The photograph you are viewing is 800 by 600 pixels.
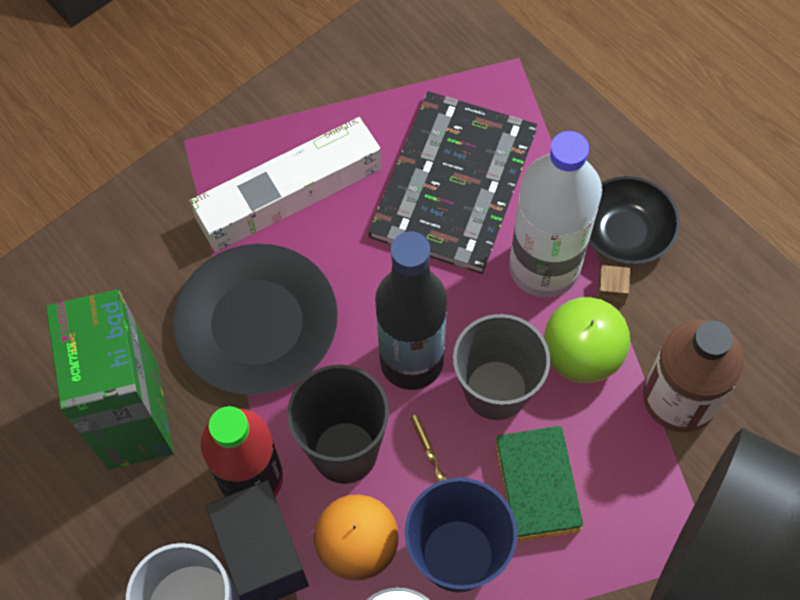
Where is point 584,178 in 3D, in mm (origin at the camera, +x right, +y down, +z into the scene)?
(153, -101, 1026)

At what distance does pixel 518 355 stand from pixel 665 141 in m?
1.261

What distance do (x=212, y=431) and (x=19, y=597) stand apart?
0.257m

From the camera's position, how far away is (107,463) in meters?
1.103

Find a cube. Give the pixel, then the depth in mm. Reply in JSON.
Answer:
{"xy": [613, 284], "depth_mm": 1159}

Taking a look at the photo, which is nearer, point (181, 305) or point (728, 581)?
point (728, 581)

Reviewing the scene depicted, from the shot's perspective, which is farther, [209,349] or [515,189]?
[515,189]

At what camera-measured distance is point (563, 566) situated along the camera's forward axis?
42.43 inches

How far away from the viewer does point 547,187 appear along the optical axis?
103.0cm

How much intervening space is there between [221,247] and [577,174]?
374mm

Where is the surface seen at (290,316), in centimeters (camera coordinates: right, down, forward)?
(-10.4, 1.6, 117.5)

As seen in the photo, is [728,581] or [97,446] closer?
[728,581]

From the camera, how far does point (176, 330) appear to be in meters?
1.158

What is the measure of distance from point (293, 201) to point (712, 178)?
1248 mm

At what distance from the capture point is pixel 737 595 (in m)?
0.483

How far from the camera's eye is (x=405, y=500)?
3.621ft

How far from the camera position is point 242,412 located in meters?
0.983

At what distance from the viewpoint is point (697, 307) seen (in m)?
1.178
